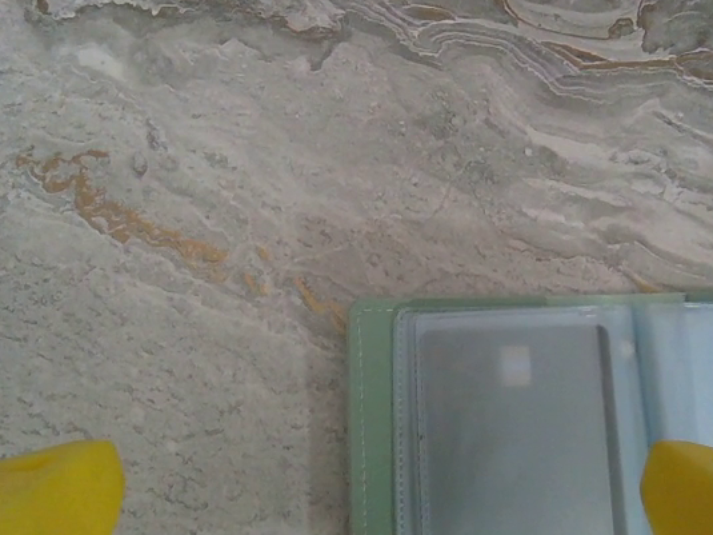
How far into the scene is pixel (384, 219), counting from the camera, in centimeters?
16 centimeters
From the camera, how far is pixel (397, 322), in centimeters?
14 centimeters
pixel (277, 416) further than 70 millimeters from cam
Yep
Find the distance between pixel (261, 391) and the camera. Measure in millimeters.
150 millimeters
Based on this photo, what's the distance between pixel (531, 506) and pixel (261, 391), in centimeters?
8 centimeters
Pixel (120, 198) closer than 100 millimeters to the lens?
Nope
